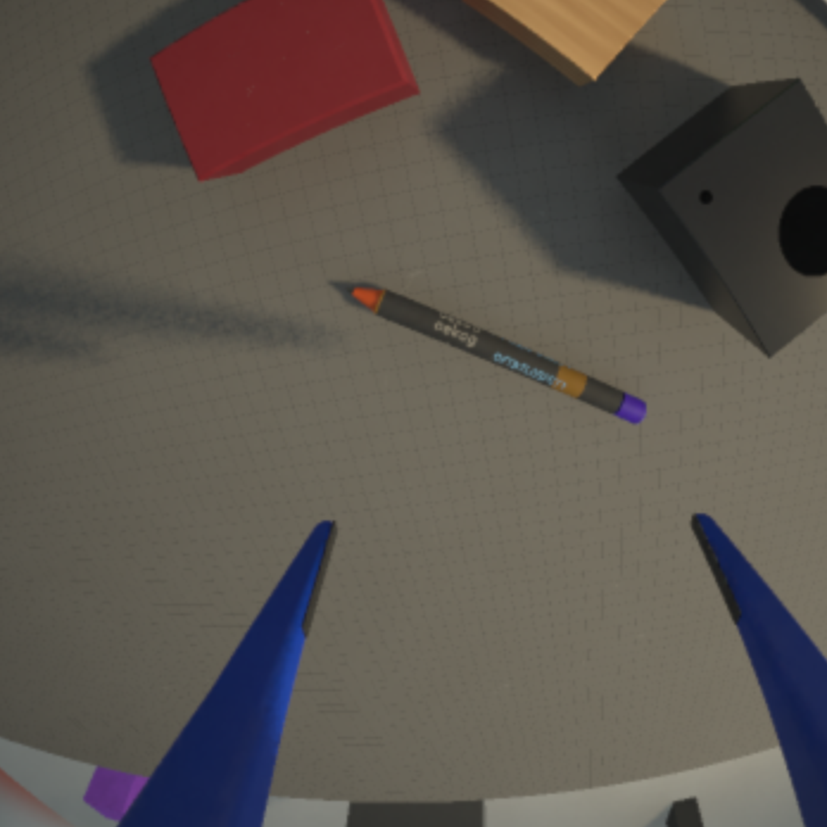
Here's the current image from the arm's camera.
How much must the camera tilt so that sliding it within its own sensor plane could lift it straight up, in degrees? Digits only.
61
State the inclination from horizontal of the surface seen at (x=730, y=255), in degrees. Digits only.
0
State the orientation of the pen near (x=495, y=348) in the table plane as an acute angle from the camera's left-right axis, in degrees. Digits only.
21
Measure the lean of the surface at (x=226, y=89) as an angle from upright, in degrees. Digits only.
90
